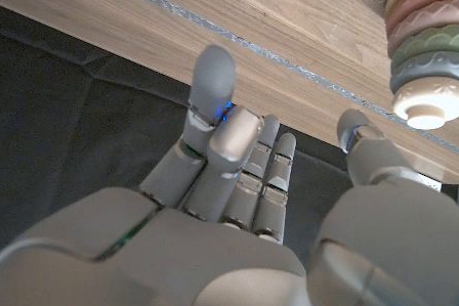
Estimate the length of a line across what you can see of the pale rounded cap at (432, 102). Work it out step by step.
True span ≈ 3.8 cm
Edges: (432, 77), (432, 128)
Span in pixels = 128 - 77 = 51 px
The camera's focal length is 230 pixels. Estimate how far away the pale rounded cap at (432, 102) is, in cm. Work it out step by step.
Depth = focal length · true span / span in pixels = 230 · 3.8 / 51 = 17.1 cm
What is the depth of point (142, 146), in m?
0.519
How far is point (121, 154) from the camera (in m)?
0.505
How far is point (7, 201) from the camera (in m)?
0.440
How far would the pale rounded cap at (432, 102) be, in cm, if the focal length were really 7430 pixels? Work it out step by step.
Depth = focal length · true span / span in pixels = 7430 · 3.8 / 51 = 553.6 cm
